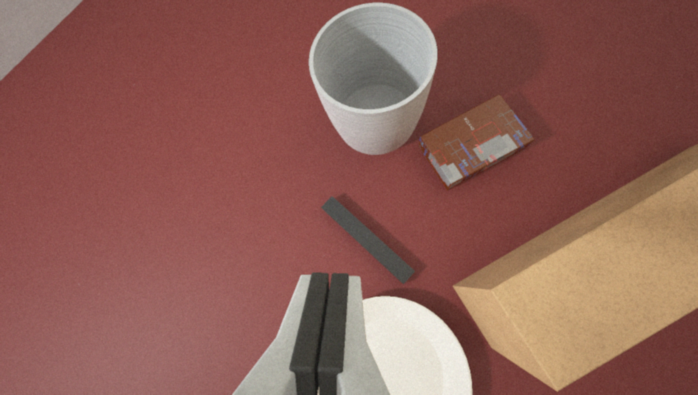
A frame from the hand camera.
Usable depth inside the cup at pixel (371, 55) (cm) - 9.7 cm
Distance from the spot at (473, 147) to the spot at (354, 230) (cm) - 13.5 cm
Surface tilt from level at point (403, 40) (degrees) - 88 deg
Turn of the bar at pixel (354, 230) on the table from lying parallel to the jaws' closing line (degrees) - 42 deg
